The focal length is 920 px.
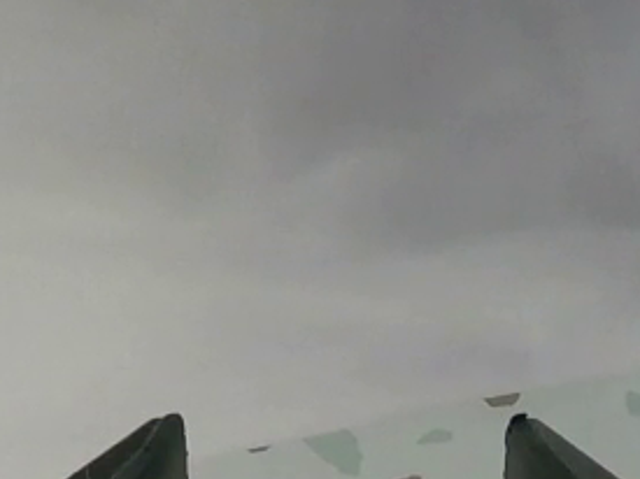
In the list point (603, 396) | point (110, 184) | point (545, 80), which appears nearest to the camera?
point (545, 80)

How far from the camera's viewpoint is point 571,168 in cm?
17.0

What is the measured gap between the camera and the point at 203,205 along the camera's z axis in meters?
0.183

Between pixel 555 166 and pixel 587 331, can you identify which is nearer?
pixel 555 166

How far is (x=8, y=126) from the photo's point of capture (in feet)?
0.576

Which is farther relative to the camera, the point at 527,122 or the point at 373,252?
the point at 373,252

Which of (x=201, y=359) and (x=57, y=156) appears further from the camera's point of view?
(x=201, y=359)

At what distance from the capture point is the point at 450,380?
0.209 metres

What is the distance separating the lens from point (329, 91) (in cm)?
16.5

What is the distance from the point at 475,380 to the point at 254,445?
60mm

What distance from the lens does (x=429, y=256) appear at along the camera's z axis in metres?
0.186

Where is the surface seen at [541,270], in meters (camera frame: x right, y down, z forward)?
(0.045, 0.007, 0.186)

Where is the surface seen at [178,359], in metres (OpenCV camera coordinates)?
(-0.033, 0.028, 0.212)

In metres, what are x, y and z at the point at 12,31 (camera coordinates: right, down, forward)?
(-0.053, -0.036, 0.163)

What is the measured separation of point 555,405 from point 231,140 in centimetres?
9.9

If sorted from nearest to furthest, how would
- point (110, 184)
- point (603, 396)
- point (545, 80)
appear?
1. point (545, 80)
2. point (110, 184)
3. point (603, 396)

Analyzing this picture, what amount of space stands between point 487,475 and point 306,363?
2.33 inches

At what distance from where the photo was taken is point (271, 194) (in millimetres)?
180

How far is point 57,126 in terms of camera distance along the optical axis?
0.573 ft

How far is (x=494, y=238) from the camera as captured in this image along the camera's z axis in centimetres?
18.2

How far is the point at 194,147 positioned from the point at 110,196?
2.2 centimetres

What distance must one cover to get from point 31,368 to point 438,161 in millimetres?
111

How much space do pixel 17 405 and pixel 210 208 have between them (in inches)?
3.32
